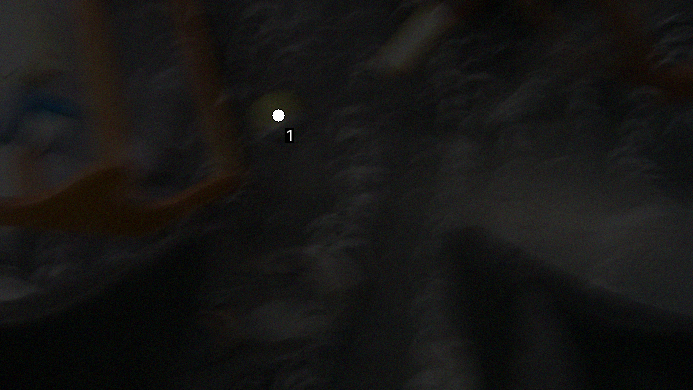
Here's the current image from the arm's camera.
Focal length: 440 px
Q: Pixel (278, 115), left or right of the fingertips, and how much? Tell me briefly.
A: Just about 79 mm to the left.
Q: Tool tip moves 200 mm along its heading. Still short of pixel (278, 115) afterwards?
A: yes
